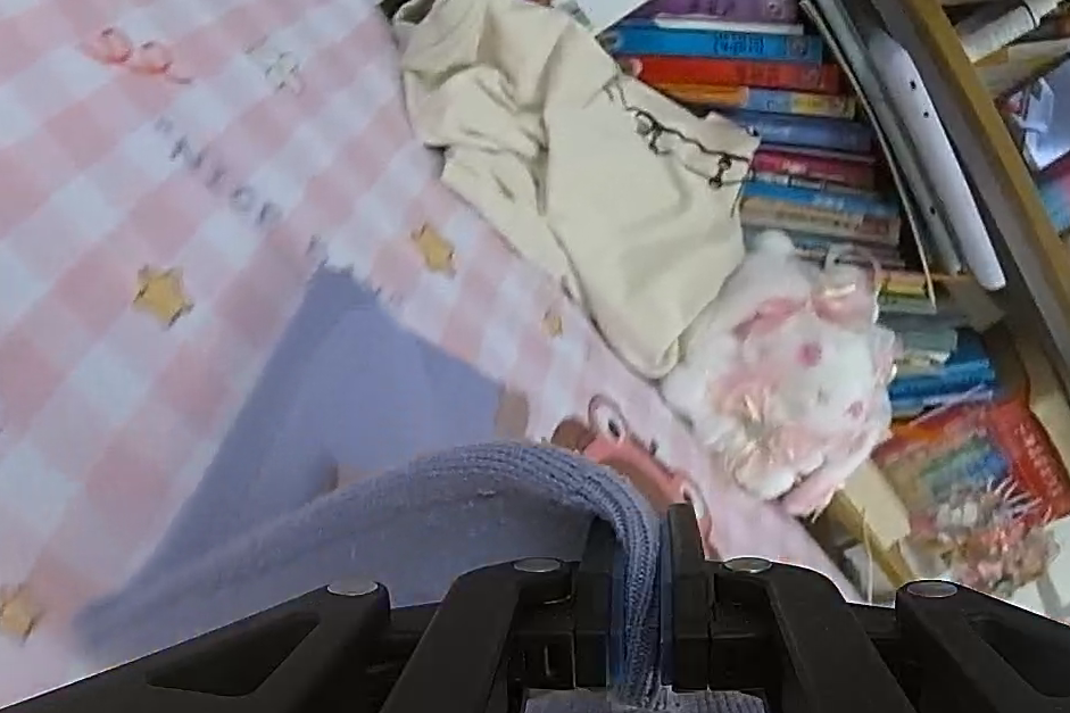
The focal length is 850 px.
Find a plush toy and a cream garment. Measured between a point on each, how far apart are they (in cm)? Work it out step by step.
Plush toy: at (786, 376), depth ≈ 61.7 cm
Cream garment: at (572, 140), depth ≈ 56.7 cm
Gap in the image plane ≈ 22.3 cm
Depth gap = 61.7 - 56.7 = 5.0 cm
Straight-line distance = √(gap in the image plane² + depth gap²) = √(22.3² + 5.0²) = 22.9 cm
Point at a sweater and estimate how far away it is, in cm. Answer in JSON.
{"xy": [379, 401], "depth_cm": 34.2}
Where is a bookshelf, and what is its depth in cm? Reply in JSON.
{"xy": [1047, 47], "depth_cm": 61.1}
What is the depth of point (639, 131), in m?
0.625
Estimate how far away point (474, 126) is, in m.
0.522
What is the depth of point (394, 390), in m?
0.352
